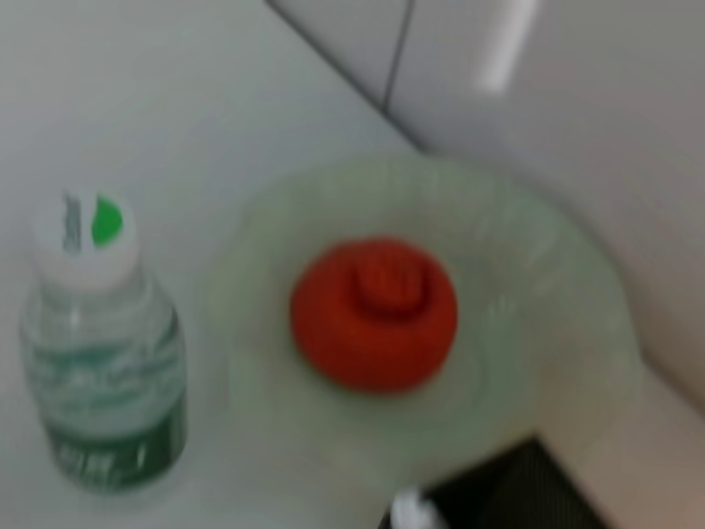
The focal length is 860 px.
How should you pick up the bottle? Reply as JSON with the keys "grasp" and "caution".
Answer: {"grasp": "close the gripper around the sides of the bottle and lift it upright", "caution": "grip gently, as thin clear plastic could be crushed"}
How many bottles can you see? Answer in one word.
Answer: One
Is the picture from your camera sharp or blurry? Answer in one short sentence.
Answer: The picture is blurry, with soft edges throughout.
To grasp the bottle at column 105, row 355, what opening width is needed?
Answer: 5.6 centimeters
